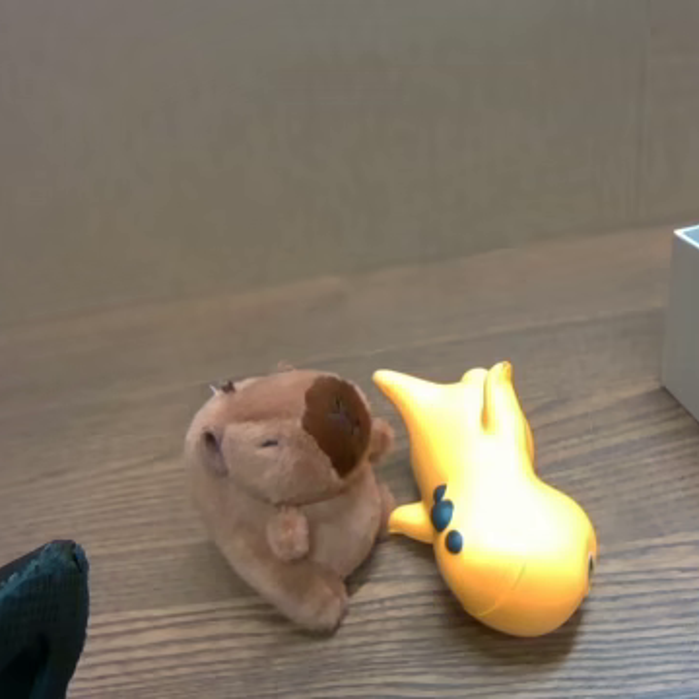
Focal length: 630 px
Taken left-right from the claw, the brown plush animal at (288, 439) is located forty-five millimetres to the left.
Along where the gripper points, the separation between its tips and the brown plush animal at (288, 439) is one hundred thirty-five millimetres.
Ignoring sideways offset, the yellow toy at (503, 525) is ahead of the fingertips along the approach axis by one hundred fourteen millimetres.
In this image, the yellow toy at (503, 525) sits on the gripper's right.
